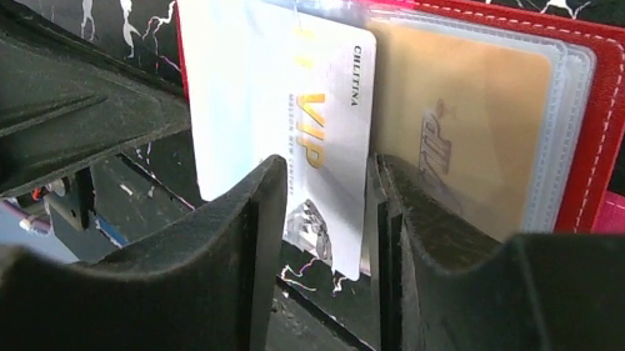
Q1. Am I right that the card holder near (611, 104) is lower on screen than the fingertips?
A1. No.

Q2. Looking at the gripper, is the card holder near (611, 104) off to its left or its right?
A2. Right, no doubt.

